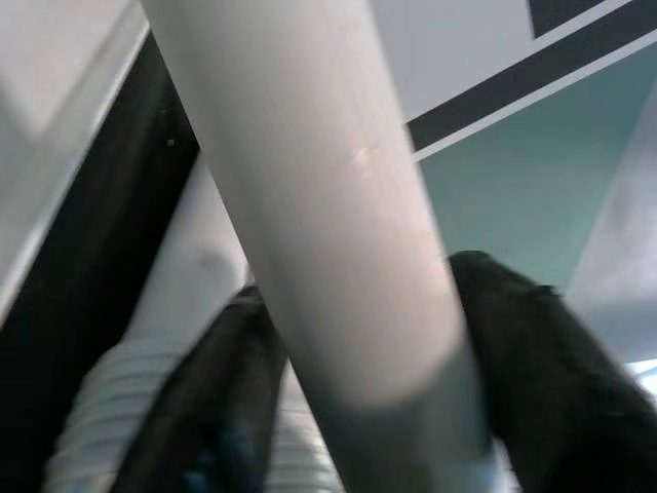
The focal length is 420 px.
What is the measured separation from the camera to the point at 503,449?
0.073 metres

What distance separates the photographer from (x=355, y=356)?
0.066 m

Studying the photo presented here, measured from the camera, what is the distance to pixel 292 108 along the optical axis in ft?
0.200

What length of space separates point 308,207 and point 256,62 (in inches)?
0.89

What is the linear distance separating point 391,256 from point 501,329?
24 millimetres

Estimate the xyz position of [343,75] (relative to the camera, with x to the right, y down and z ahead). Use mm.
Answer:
(1, -25, 61)

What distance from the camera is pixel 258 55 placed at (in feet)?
0.197

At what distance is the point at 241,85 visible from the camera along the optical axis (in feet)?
0.203

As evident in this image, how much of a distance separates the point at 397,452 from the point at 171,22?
0.255 feet

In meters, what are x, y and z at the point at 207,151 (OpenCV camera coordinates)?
(-0.021, -0.016, 0.070)

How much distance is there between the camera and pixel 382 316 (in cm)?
6.5

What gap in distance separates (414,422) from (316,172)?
44mm

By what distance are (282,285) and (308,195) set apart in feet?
0.052

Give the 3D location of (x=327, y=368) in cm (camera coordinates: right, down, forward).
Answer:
(-0.1, 2.0, 6.8)

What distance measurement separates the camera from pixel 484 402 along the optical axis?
0.072 meters

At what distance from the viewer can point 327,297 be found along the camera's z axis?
0.066m

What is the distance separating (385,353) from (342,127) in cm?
3.5

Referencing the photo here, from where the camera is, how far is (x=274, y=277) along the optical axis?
0.070 meters
